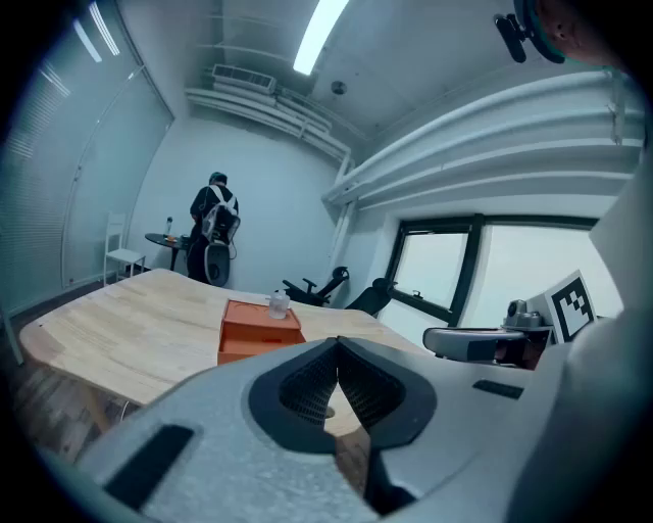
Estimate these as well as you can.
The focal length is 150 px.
I want to know how far the person located at x=214, y=230 is from the box located at x=259, y=328. I need it in centimeters.
around 142 centimetres
In this picture, how far from the camera is the person located at x=214, y=230? I need it in centimeters.
around 133 centimetres
Depth-wise, which is further back, point x=254, y=337 or point x=332, y=179?
point x=332, y=179
I want to know how far point x=352, y=125 is from point x=254, y=337. I need it in centimeters.
around 277 centimetres
Is distance camera to the box located at x=259, y=328 smaller than 90 centimetres?
yes
Under 400 centimetres from the camera, point x=352, y=125?
yes
